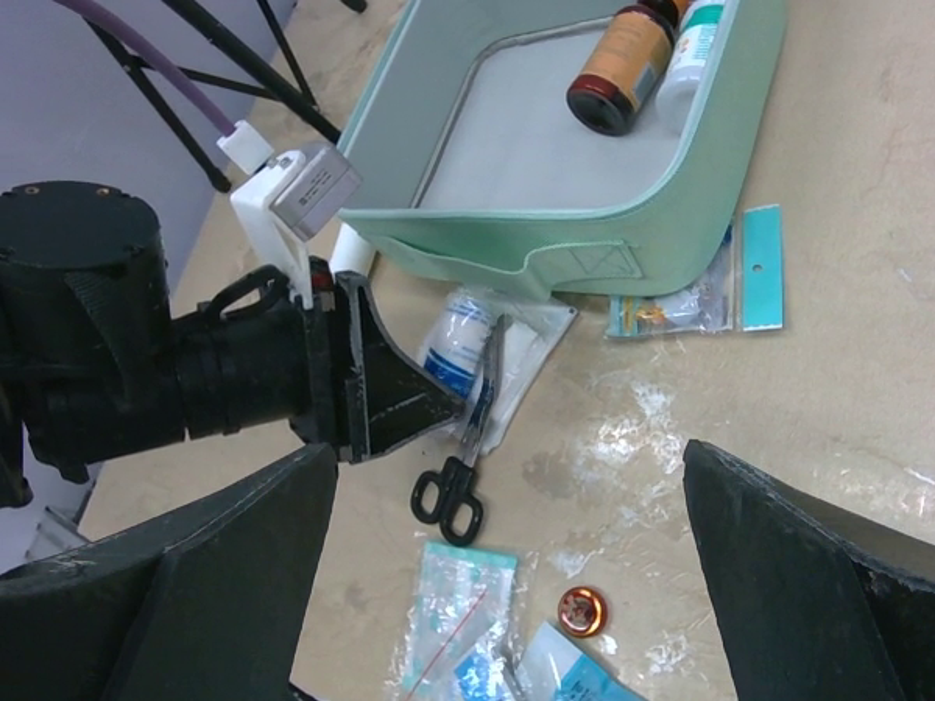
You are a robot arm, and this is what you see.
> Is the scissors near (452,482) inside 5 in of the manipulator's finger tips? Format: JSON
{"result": false}
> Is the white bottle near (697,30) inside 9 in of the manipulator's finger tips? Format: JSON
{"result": false}
